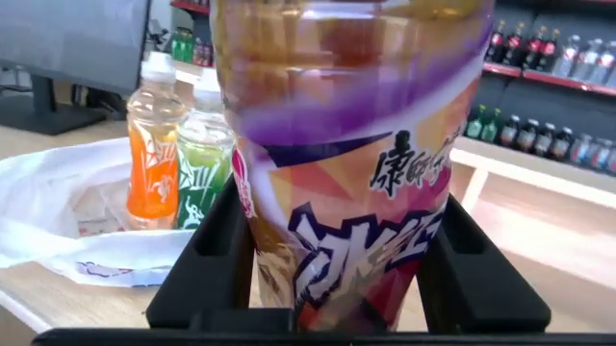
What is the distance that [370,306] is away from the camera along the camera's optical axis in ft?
0.29

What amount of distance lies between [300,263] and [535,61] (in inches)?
57.36

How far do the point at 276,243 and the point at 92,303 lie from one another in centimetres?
32.7

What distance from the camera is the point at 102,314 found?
0.30 metres

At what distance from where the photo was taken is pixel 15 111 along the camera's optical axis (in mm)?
710

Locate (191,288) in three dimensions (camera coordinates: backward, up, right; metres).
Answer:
(-0.070, -0.026, -0.026)

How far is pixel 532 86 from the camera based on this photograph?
1249 millimetres

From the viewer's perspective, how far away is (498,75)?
4.208 ft

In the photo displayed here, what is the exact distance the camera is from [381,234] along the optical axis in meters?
0.07

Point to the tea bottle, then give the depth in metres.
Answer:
(351, 163), 0.061 metres

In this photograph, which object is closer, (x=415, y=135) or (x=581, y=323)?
(x=415, y=135)

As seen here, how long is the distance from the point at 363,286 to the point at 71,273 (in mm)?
349

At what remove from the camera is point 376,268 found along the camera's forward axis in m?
0.08

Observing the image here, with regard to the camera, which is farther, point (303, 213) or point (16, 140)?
point (16, 140)

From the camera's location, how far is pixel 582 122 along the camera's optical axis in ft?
3.99

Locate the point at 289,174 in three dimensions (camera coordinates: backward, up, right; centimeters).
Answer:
(-6.4, 0.0, -0.4)

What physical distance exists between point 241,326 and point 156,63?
1.257 feet

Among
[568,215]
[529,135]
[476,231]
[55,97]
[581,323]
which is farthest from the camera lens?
[529,135]
